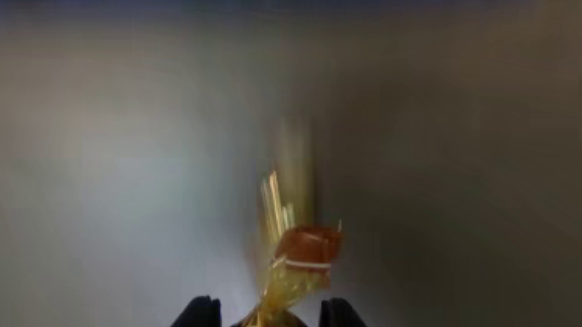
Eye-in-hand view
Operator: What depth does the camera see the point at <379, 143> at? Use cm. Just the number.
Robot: 20.1
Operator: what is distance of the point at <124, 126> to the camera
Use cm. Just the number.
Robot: 19.9
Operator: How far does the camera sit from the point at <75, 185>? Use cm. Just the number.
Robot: 20.0
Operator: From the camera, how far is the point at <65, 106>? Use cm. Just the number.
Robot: 19.8
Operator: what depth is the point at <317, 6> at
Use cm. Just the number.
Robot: 19.7
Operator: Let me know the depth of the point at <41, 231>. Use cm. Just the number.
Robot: 20.1
